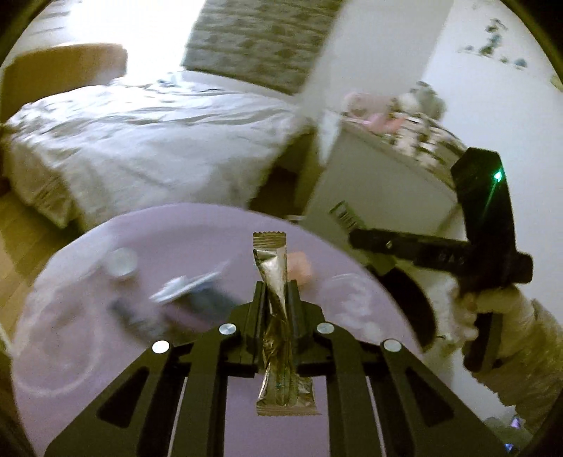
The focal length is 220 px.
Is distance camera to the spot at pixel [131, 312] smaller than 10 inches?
Yes.

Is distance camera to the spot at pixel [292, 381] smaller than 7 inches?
Yes.

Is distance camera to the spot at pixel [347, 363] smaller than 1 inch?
No.

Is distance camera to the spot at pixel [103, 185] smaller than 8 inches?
No.

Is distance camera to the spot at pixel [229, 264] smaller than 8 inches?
No.

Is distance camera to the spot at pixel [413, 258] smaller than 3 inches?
No.

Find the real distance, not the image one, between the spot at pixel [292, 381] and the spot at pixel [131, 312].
7 inches.

